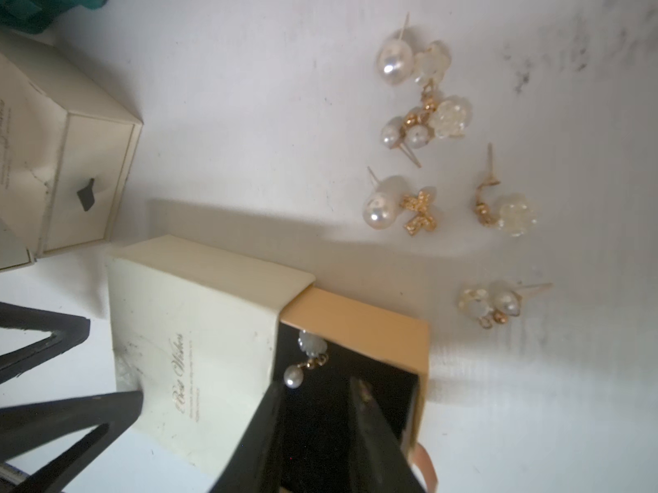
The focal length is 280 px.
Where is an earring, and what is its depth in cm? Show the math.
Pixel: (312, 344)
Endpoints: (297, 387), (317, 336)
Size in the image = √((317 - 297)² + (387 - 336)²) = 55 px
Actual size ≈ 2.0 cm
Distance = focal length · actual size / size in the image = 280 · 2.0 / 55 = 10.2 cm
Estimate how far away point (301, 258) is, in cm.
12.8
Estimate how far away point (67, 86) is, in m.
0.133
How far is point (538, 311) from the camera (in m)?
0.100
